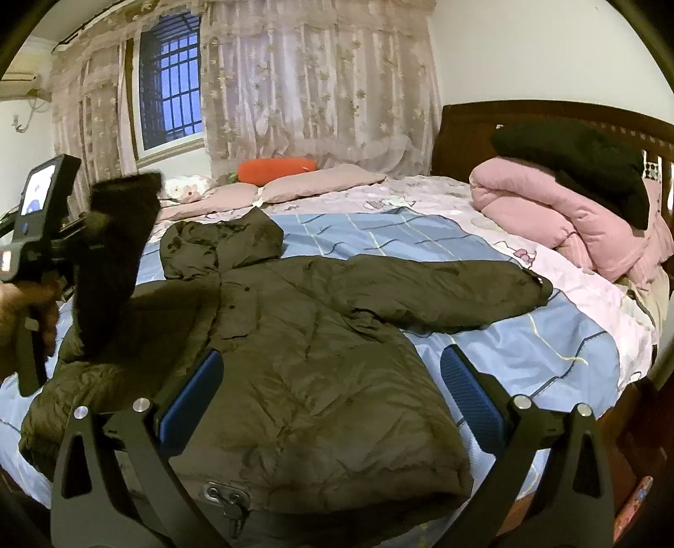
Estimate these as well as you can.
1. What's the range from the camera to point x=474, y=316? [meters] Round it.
0.34 m
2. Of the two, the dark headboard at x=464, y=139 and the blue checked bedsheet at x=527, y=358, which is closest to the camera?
the blue checked bedsheet
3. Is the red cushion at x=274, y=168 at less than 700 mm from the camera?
no
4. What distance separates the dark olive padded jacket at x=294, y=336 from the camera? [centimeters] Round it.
36 cm
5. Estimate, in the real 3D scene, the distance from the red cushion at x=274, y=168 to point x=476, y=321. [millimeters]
1444 mm
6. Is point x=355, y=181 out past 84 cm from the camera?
yes
